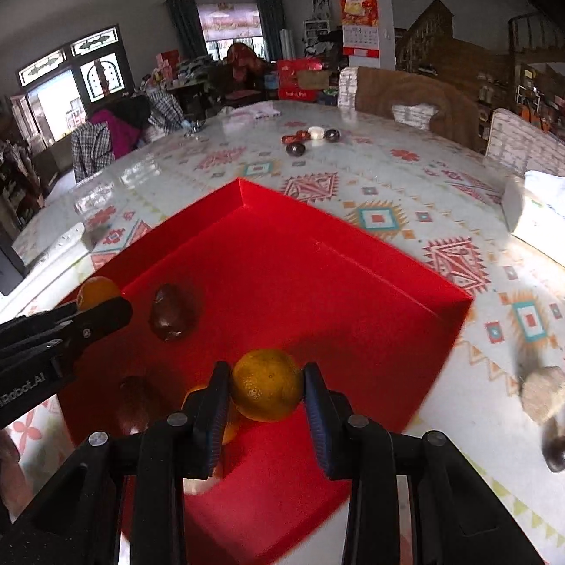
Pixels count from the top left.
### How far back from the lens is the dark reddish fruit seen at (173, 312)?
1. 81 mm 2. 167 mm
2.

### Tell me how wide the dark reddish fruit seen at (173, 312) is.
1. 31 mm 2. 20 mm
1.

### distance camera the patterned table seen at (399, 183)
1. 438 mm 2. 285 mm
2.

